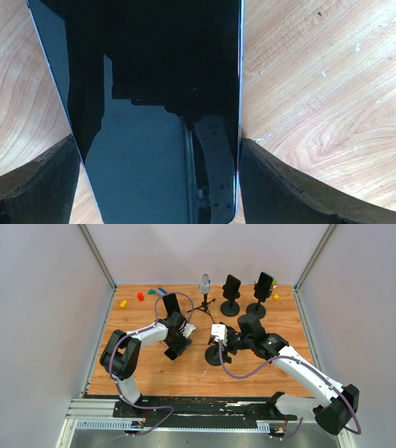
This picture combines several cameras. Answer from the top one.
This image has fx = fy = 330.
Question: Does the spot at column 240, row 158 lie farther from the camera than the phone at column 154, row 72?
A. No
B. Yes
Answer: B.

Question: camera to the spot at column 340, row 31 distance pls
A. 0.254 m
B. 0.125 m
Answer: B.

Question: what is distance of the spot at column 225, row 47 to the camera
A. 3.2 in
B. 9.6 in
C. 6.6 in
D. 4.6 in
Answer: D.

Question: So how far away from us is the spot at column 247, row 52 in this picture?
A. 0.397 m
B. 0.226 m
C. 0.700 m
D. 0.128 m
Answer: D.

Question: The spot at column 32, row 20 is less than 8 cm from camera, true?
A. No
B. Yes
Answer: A.

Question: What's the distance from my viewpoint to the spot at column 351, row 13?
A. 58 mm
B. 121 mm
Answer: B.

